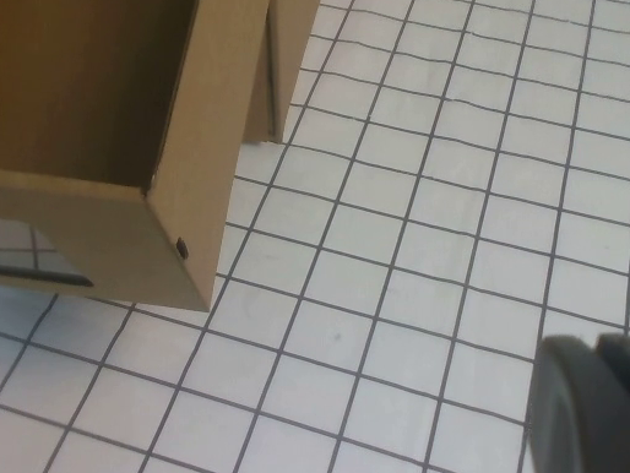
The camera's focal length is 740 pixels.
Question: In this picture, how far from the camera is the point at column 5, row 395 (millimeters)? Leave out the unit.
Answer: 420

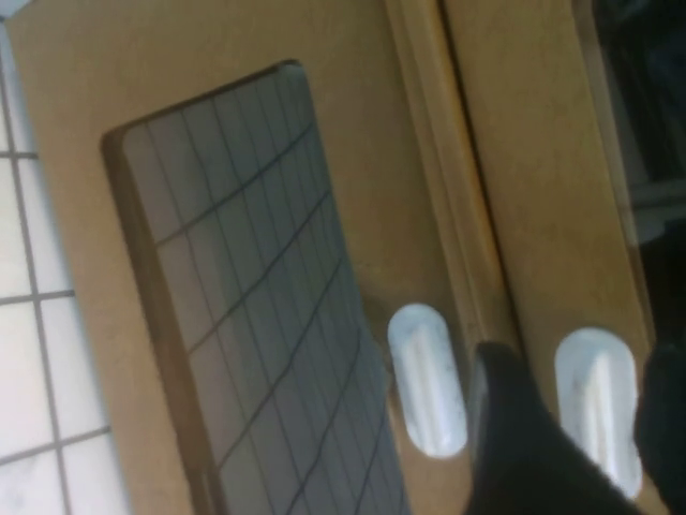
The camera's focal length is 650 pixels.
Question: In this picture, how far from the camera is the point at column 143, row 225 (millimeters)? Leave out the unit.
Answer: 214

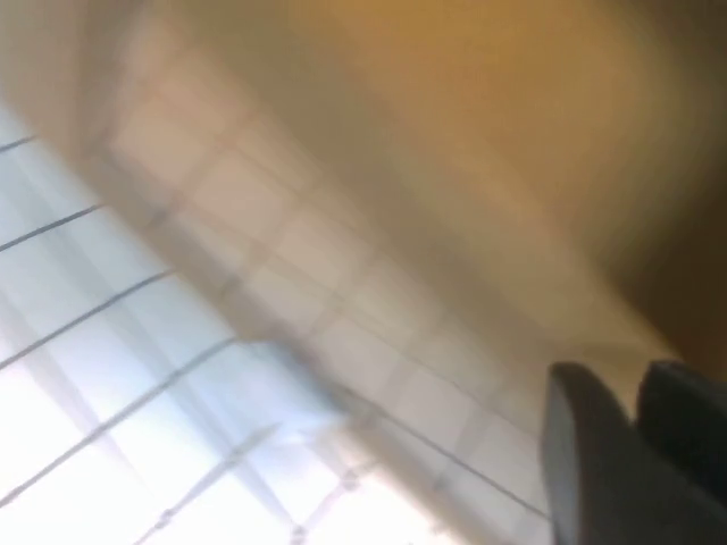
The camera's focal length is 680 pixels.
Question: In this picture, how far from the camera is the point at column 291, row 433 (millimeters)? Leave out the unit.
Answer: 358

